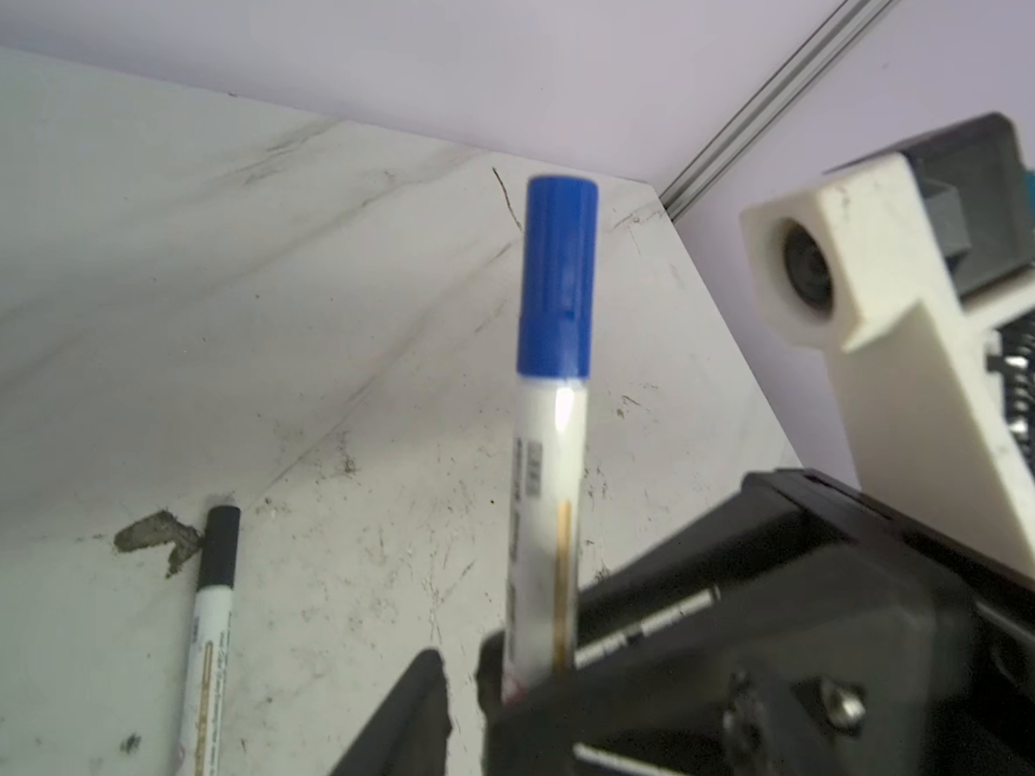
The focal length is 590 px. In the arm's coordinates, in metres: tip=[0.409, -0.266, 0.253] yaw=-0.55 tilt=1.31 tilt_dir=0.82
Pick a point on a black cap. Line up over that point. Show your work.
Black cap: at (221, 539)
Going straight down, the gripper lands at: (524, 722)
Error right in the picture ≈ -0.048 m
Error up in the picture ≈ 0.100 m
Picture right, in the arm's axes = (cos(yaw), sin(yaw)) = (cos(-0.55), sin(-0.55)) = (0.853, -0.523)
Picture up, in the arm's axes = (-sin(yaw), cos(yaw)) = (0.523, 0.853)
Move = error right × picture right + error up × picture up = -0.048 × (0.853, -0.523) + 0.100 × (0.523, 0.853) = (0.011, 0.110) m
Goal = tip + move = (0.409, -0.266) + (0.011, 0.110) = (0.420, -0.156) m
Distance to move = √(0.011² + 0.110²) = 0.111 m
Already lined up (within 0.02 m)? 0.111 ≥ 0.02, so no
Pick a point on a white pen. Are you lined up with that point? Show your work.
White pen: at (562, 199)
Going straight down, the gripper lands at: (524, 722)
Error right in the picture ≈ -0.031 m (measured parallel to the ground, though from here the point appears right of the landing spot)
Error up in the picture ≈ 0.062 m
Picture right, in the arm's axes = (cos(yaw), sin(yaw)) = (cos(-0.55), sin(-0.55)) = (0.853, -0.523)
Picture up, in the arm's axes = (-sin(yaw), cos(yaw)) = (0.523, 0.853)
Move = error right × picture right + error up × picture up = -0.031 × (0.853, -0.523) + 0.062 × (0.523, 0.853) = (0.006, 0.069) m
Goal = tip + move = (0.409, -0.266) + (0.006, 0.069) = (0.415, -0.197) m
Distance to move = √(0.006² + 0.069²) = 0.069 m
Lined up (within 0.02 m)? 0.069 ≥ 0.02, so no
